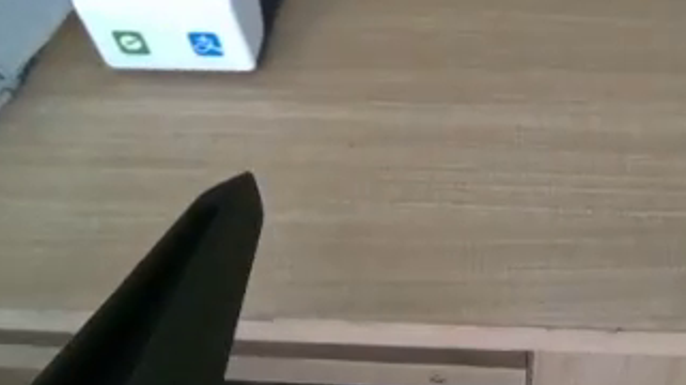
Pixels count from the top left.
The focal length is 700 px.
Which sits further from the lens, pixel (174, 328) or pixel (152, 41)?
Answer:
Pixel (152, 41) lies farther out.
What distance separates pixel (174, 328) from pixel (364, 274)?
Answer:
Around 0.271m.
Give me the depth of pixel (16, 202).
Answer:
0.423m.
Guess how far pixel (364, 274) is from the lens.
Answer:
Looks like 0.362m.
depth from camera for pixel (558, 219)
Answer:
I'd say 0.364m.
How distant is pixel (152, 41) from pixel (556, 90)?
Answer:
Straight line: 0.236m.
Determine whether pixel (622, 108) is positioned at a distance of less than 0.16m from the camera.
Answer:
no
